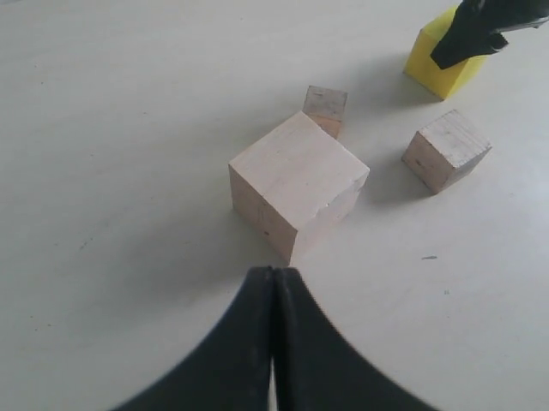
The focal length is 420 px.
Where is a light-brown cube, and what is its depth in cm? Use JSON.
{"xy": [296, 180], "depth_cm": 32.2}
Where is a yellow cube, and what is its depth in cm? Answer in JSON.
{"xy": [441, 81], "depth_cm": 45.5}
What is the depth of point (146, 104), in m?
0.452
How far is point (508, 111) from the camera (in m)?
0.467
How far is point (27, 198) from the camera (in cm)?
39.2
